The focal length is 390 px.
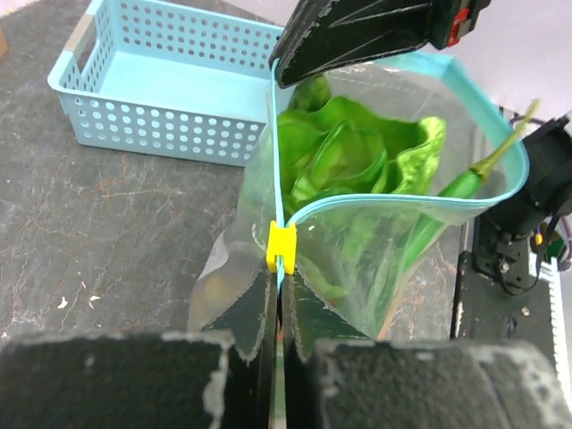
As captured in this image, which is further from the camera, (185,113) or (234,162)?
(234,162)

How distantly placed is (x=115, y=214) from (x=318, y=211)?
1.041 feet

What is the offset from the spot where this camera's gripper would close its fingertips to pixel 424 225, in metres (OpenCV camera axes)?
(0.062, -0.014, 0.019)

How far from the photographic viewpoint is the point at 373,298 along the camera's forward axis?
185 millimetres

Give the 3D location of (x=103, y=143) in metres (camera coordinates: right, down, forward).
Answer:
(-0.207, -0.080, 0.435)

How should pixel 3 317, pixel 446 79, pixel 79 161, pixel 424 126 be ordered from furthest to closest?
pixel 79 161, pixel 3 317, pixel 446 79, pixel 424 126

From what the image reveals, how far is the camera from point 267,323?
3.36 inches

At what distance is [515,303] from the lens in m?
0.45

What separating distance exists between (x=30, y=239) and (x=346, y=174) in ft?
1.05

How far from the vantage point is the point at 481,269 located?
1.507ft

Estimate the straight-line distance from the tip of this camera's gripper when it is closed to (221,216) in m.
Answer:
0.29

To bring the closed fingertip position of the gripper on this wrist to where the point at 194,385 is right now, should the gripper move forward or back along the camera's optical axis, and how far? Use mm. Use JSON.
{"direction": "back", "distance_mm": 118}

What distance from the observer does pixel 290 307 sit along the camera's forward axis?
0.310ft

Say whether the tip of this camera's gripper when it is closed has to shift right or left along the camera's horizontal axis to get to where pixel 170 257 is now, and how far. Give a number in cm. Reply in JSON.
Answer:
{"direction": "left", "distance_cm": 11.3}

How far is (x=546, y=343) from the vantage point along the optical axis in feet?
1.38

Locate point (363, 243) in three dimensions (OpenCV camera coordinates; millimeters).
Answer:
(34, 13, 168)

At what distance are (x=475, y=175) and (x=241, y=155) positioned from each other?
12.59 inches

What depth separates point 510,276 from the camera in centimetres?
46.1

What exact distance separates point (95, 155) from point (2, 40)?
0.726ft

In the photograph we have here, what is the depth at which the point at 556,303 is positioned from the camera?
46.3cm

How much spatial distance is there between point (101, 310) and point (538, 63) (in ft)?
2.45

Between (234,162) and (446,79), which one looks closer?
(446,79)

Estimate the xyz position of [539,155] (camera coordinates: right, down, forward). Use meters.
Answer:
(0.278, -0.064, 0.421)

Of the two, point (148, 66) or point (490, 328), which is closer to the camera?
point (490, 328)

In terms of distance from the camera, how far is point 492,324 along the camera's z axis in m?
0.42

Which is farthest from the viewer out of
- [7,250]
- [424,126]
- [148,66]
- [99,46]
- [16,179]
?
[148,66]

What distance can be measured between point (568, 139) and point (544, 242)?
0.16 metres
